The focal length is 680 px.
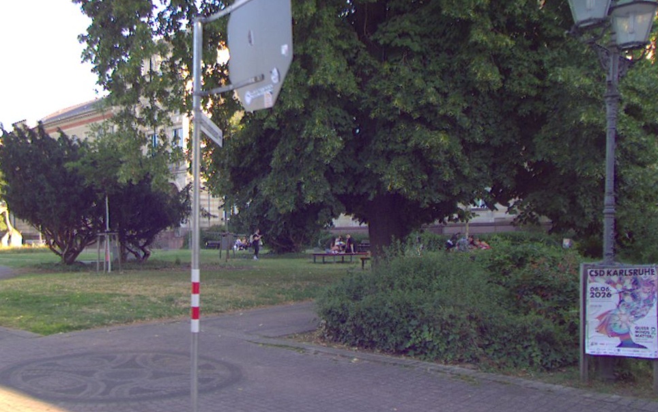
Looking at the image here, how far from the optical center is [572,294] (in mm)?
9023

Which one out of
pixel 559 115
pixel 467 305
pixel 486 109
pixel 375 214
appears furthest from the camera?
pixel 375 214

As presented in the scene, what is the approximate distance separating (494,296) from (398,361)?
6.27 feet

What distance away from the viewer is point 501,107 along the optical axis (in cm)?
1561

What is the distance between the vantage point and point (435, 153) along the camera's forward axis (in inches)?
560

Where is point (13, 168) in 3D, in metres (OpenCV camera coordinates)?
(-11.06, -1.33, 22.43)

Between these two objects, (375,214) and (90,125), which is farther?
(90,125)

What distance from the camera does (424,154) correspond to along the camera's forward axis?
1483 cm

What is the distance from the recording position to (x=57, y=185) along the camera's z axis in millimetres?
22095

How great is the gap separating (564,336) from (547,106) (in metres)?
9.08

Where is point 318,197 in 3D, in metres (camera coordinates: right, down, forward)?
(-0.26, -0.17, 14.79)

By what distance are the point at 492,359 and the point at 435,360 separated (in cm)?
62

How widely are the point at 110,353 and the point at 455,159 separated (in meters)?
8.71

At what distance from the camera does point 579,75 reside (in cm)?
1345

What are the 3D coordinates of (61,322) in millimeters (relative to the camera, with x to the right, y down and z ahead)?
(-4205, 1763, 10115)

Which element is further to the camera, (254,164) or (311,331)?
(254,164)

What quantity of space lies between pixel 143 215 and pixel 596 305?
1973 cm

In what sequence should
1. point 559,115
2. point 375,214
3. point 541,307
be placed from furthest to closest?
point 375,214, point 559,115, point 541,307

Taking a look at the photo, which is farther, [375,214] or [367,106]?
[375,214]

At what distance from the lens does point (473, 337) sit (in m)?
8.33

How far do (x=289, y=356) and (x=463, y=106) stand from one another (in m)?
9.00

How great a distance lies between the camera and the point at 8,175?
22413 mm

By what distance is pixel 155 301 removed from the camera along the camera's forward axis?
12.8 m
